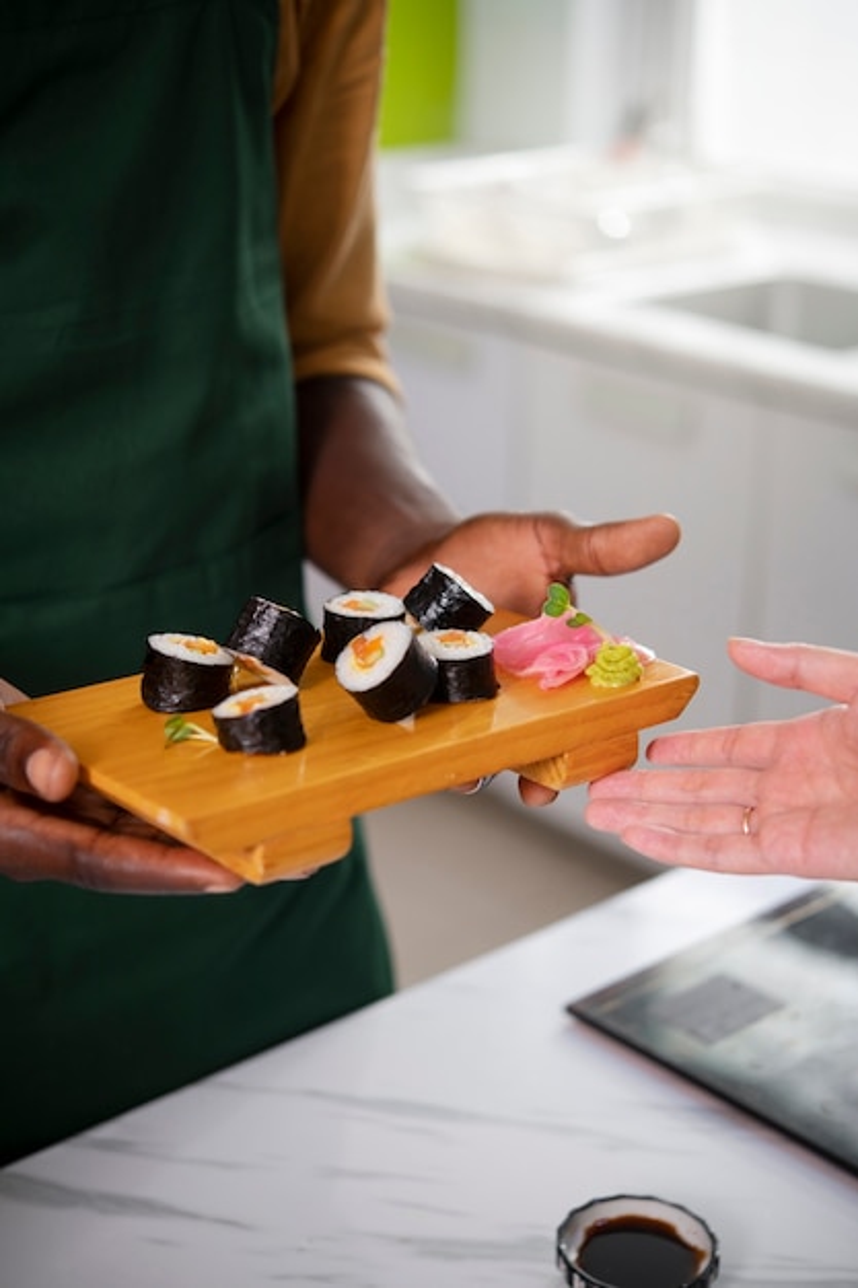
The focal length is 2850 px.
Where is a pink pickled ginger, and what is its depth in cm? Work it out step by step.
Position in the image: (554, 649)
Opposite edges: (494, 651), (647, 649)
Size in pixels = sqrt((647 - 494)^2 + (651 - 649)^2) = 153 px
True size ≈ 7.1 cm
Depth = focal length * true size / size in pixels = 2850 * 7.1 / 153 = 132.3 cm
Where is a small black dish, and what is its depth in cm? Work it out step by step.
Position in the image: (636, 1245)
Opposite edges: (558, 1239), (717, 1249)
Size in pixels = sqrt((717 - 558)^2 + (1249 - 1239)^2) = 159 px
True size ≈ 6.9 cm
Depth = focal length * true size / size in pixels = 2850 * 6.9 / 159 = 123.7 cm
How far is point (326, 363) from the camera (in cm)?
170.0
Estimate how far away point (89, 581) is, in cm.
149.7
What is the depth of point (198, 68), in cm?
149.0
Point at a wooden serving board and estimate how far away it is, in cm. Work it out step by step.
Position in the image: (344, 756)
Opposite edges: (91, 780), (684, 706)
Size in pixels = sqrt((684 - 91)^2 + (780 - 706)^2) = 598 px
True size ≈ 26.1 cm
Depth = focal length * true size / size in pixels = 2850 * 26.1 / 598 = 124.4 cm
